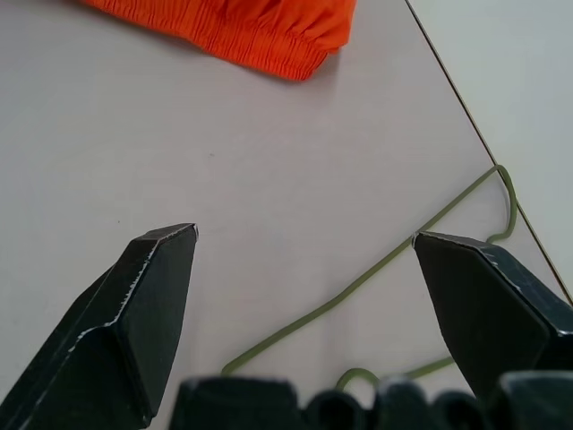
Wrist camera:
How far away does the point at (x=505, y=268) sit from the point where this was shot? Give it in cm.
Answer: 6.8
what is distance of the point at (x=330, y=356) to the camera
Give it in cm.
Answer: 18.3
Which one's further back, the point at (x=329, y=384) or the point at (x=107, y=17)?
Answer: point at (x=107, y=17)
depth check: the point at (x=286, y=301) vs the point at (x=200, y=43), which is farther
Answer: point at (x=200, y=43)
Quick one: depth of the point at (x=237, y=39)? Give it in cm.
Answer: 22.0
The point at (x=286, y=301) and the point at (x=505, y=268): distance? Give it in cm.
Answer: 12.8
